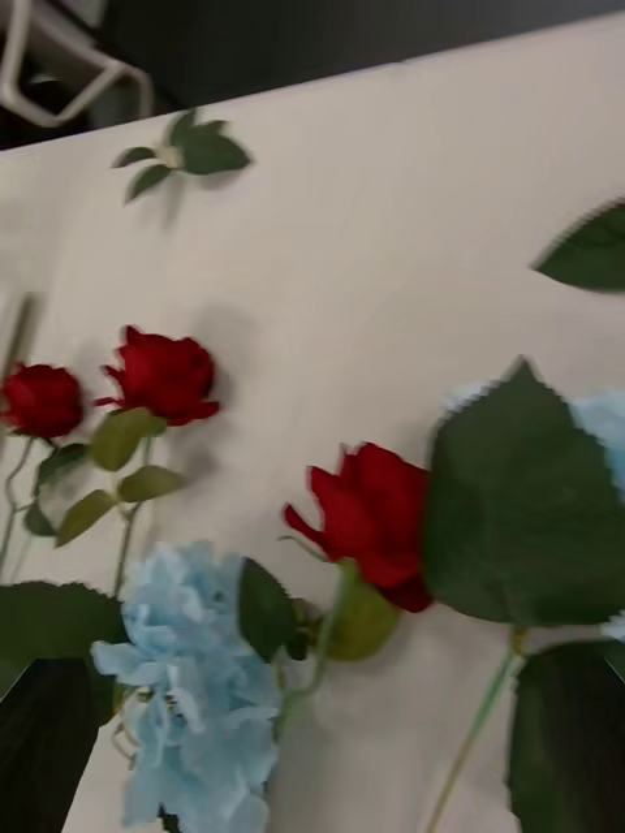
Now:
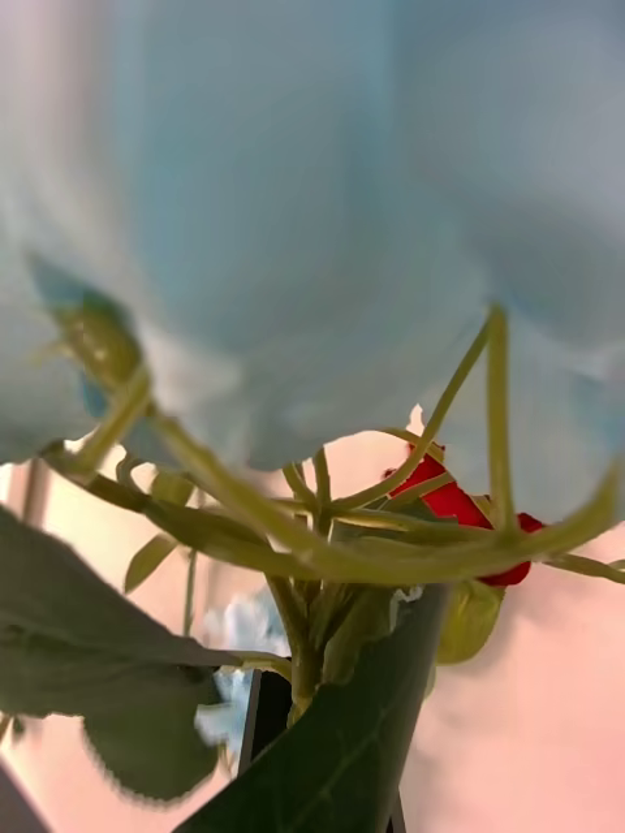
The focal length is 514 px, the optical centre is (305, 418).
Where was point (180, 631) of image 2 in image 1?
[112, 593]
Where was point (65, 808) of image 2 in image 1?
out of view
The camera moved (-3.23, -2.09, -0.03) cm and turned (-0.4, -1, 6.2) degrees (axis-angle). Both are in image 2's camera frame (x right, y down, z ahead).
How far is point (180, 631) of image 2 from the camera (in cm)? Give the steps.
Match in image 1: (112, 593)
Lens distortion: small
With the camera's turn undone = (112, 593) rotated by (0.4, 1, -6.2) degrees = (142, 607)
Shift in x = 142 - 180 = -38 px
Pixels from centre = 142 - 305 = -163 px
Depth = (focal length · move right - pixels from centre · move ahead) / shift = (514 · (-3.23) - (-163) · (-0.03)) / (-38) = (-1660.22 - 4.89) / (-38) = -1665.11 / (-38) = 43.8 cm
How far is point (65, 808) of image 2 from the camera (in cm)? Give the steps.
Match in image 1: out of view, so can't triangulate
Depth by eye ≈ 52.4 cm
